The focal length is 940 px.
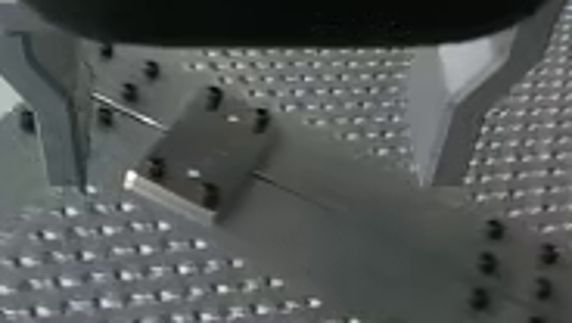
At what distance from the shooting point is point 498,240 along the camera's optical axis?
0.525 metres

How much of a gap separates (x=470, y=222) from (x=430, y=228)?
28 millimetres

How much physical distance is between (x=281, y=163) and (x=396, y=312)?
10.7cm

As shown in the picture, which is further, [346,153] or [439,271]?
[346,153]

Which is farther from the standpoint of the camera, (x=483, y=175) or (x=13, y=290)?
(x=483, y=175)

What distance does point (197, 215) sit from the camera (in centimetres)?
46.2

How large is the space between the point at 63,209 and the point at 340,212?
14.7 centimetres

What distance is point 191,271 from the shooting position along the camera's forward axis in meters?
0.433

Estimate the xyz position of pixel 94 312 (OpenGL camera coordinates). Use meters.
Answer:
(-0.080, -0.064, -0.395)

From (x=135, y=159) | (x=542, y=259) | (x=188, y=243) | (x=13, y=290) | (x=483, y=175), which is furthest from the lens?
(x=483, y=175)

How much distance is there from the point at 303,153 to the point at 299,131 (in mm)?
20

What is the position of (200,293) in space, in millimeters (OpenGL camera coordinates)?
(-38, -59, -426)

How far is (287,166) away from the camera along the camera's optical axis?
0.518 meters

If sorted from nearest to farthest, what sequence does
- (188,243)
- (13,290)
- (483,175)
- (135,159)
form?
(13,290), (188,243), (135,159), (483,175)

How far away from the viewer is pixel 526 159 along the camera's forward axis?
59.8cm

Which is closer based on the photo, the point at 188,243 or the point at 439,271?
the point at 188,243

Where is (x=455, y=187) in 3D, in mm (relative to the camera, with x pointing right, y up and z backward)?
(95, -15, -550)

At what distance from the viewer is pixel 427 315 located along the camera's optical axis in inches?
18.19

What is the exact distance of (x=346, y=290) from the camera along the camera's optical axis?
45.6cm

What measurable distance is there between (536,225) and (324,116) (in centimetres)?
13.2

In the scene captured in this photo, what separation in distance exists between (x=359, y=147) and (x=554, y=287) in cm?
12.7

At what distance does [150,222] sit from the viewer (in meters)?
0.448

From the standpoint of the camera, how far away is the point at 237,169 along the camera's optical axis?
49.4 centimetres
